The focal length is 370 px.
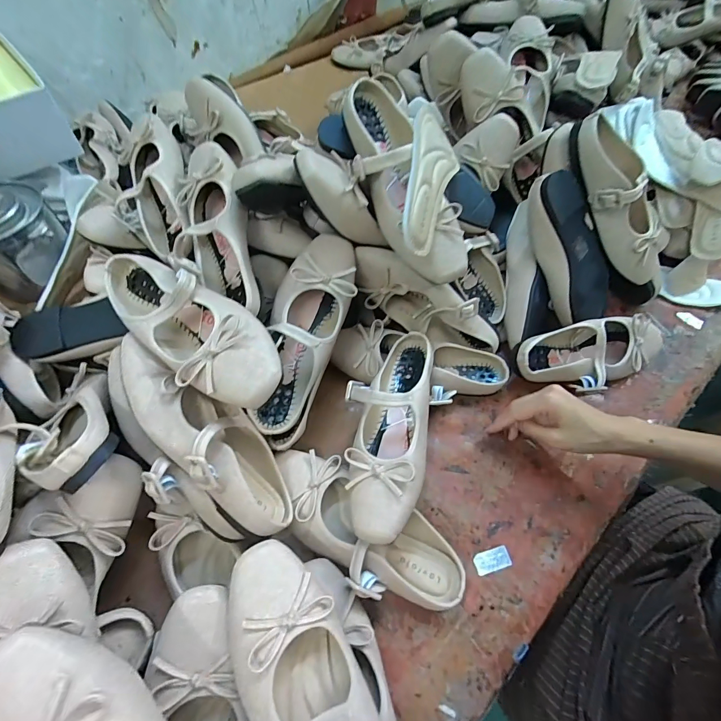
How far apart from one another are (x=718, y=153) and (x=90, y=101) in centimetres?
116.3

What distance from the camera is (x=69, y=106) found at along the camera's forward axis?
776mm

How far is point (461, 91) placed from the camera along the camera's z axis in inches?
21.29

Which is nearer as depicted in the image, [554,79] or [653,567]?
[653,567]

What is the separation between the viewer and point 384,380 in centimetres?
46.9

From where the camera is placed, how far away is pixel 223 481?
333 mm

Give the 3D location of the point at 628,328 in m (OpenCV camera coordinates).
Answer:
(0.375, -0.045, 0.513)

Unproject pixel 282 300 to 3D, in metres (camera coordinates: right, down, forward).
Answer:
(-0.088, -0.068, 0.416)

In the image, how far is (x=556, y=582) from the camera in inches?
15.72

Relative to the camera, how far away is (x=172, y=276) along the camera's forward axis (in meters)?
0.372

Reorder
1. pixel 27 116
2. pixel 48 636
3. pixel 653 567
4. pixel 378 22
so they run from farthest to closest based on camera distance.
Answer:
pixel 378 22 > pixel 27 116 > pixel 653 567 > pixel 48 636

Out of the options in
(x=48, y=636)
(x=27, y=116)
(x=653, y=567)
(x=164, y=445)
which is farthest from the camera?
(x=27, y=116)

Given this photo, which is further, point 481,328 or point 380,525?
point 481,328

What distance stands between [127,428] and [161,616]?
0.199 metres

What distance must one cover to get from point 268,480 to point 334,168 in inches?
13.42

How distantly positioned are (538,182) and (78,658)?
626mm

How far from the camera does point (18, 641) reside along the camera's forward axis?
227mm

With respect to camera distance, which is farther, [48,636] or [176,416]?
[176,416]

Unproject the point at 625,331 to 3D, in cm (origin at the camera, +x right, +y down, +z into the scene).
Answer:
(38.8, -4.3, 53.7)

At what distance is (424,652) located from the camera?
36.6cm

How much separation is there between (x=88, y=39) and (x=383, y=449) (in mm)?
993

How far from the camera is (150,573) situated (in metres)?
0.388

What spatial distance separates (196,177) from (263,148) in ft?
0.392
